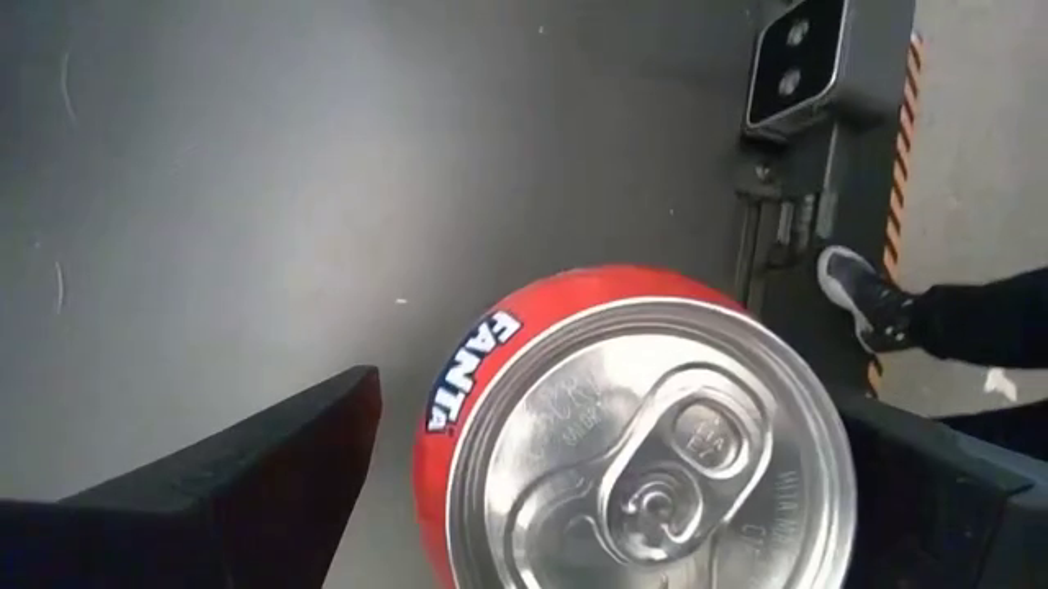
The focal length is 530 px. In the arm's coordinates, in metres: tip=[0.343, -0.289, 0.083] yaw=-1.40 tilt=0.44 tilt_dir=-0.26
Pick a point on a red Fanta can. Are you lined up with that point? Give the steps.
Red Fanta can: at (637, 442)
Where the gripper would land: (577, 391)
Error right in the picture ≈ -0.004 m
Error up in the picture ≈ -0.001 m
Picture right, in the arm's axes = (cos(yaw), sin(yaw)) = (cos(-1.40), sin(-1.40)) = (0.170, -0.985)
Picture up, in the arm's axes = (-sin(yaw), cos(yaw)) = (0.985, 0.170)
Move = error right × picture right + error up × picture up = -0.004 × (0.170, -0.985) + (-0.001) × (0.985, 0.170) = (-0.002, 0.004) m
Target = tip + move = (0.343, -0.289) + (-0.002, 0.004) = (0.341, -0.285) m
Length of the move = √((-0.002)² + 0.004²) = 0.004 m
Lined up (within 0.02 m)? 0.004 < 0.02, so yes
